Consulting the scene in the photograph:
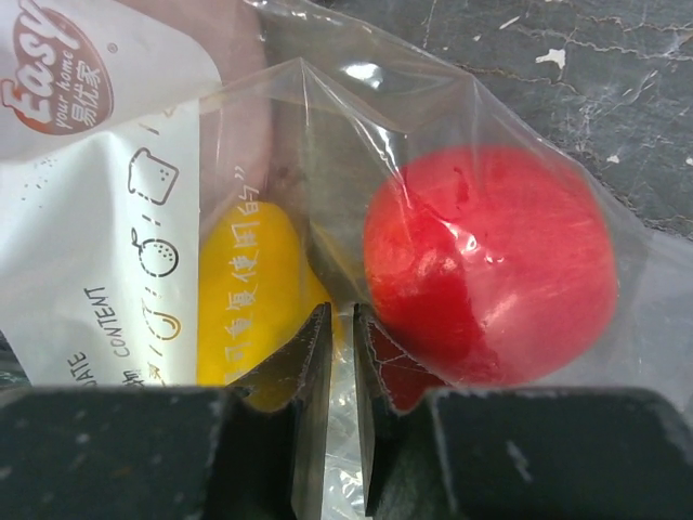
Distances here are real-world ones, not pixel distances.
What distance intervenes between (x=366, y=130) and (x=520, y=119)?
6.2 centimetres

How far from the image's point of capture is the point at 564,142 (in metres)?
0.168

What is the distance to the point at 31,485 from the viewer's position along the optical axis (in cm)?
3.0

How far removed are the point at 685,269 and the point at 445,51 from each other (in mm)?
129

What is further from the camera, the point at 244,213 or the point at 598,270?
the point at 244,213

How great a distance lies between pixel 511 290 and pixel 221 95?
0.141m

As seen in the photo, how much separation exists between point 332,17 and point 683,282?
178mm

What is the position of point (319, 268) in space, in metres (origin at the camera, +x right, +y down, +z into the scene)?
(-0.011, 0.003, 0.181)

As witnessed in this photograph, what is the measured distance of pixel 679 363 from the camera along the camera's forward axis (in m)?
0.168

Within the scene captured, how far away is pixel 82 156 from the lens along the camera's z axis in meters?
0.124

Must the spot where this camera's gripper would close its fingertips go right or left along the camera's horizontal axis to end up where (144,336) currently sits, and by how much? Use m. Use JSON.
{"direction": "left", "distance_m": 0.063}

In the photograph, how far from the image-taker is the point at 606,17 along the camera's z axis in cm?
15.9

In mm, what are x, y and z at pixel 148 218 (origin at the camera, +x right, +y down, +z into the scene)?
(-59, -13, 125)

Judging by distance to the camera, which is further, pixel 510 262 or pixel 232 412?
pixel 510 262

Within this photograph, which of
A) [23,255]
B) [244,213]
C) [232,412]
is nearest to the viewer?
[232,412]

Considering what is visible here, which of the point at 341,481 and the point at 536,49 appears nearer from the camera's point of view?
the point at 536,49

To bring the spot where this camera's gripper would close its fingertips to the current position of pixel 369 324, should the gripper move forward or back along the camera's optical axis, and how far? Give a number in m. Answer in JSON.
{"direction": "back", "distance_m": 0.030}

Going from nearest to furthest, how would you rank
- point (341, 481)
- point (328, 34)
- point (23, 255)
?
point (23, 255)
point (328, 34)
point (341, 481)

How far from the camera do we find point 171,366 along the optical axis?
136mm

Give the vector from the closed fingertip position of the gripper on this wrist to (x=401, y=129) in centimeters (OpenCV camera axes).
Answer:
(2.5, -7.2, 2.6)

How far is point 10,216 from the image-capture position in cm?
12.0

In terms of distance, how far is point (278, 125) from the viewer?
0.182 metres

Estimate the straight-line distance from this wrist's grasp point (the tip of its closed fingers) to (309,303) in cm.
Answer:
1.9

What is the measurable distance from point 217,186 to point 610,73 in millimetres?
162

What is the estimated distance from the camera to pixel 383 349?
0.100 metres

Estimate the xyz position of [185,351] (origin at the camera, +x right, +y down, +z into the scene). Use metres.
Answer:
(-0.052, 0.029, 0.138)

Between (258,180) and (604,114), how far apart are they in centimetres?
14.2
